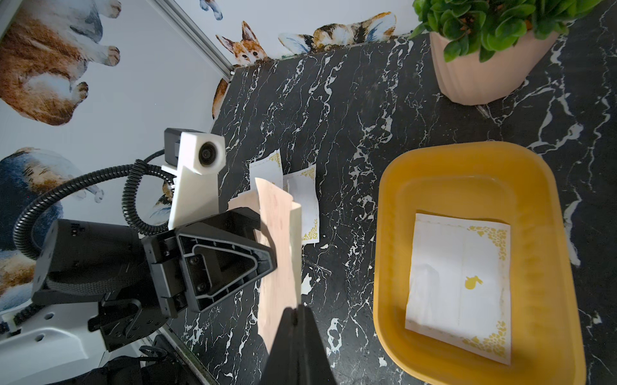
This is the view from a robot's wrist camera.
Question: What's the length of the vector from the surface at column 123, row 161 to the surface at column 127, row 67?
Answer: 22 centimetres.

Question: How far into the scene is the surface at column 515, row 370, counting from the camera?
Answer: 22 centimetres.

Question: Range to the surface at column 127, row 67?
Answer: 55 centimetres.

Question: Guess how far the surface at column 146, row 44 is from the lens.
Answer: 57 centimetres.

Question: Pick the nearer of the surface at column 125, row 66 and the surface at column 468, row 288.
Answer: The surface at column 468, row 288.

